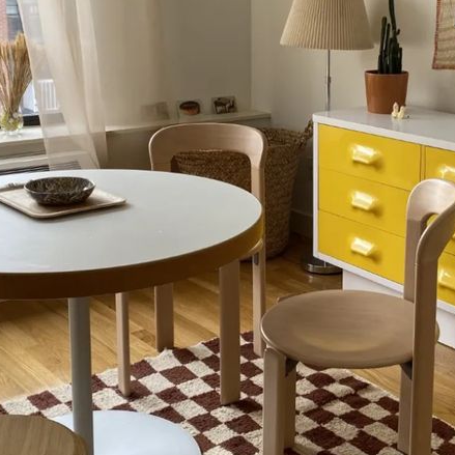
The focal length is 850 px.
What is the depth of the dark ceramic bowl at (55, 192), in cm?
206.5
